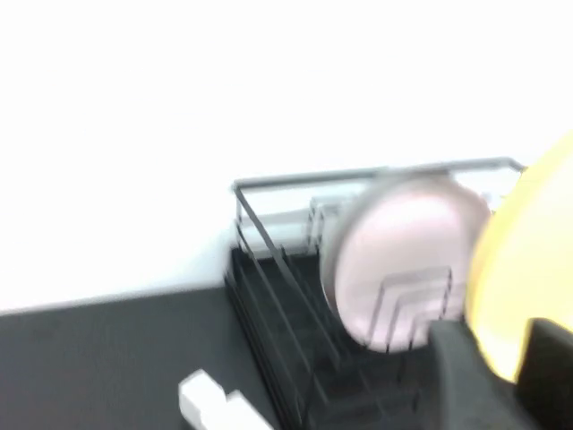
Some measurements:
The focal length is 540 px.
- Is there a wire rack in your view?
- Yes, there is.
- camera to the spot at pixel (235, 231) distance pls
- about 69 cm
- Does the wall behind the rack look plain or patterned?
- Plain
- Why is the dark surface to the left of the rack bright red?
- The surface to the left of the rack isn't red; it's dark grey or black.
